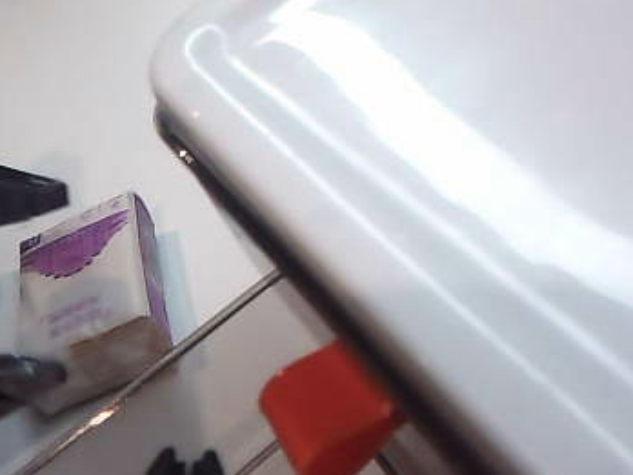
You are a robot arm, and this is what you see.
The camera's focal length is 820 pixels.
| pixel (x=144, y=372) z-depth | 30.3 centimetres. |
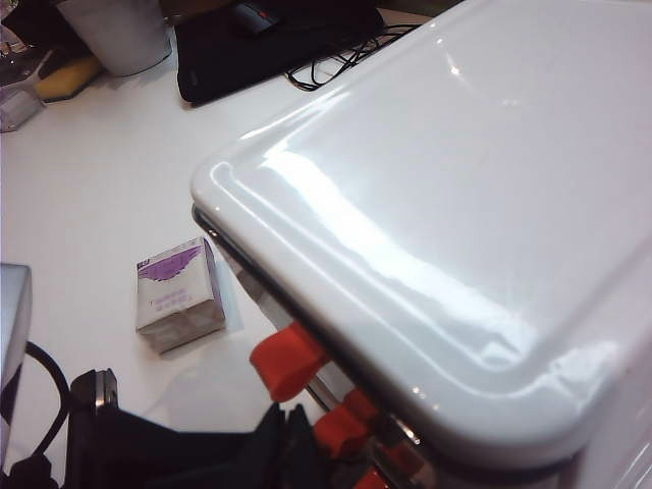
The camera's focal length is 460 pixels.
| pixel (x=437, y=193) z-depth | 11.5 centimetres. |
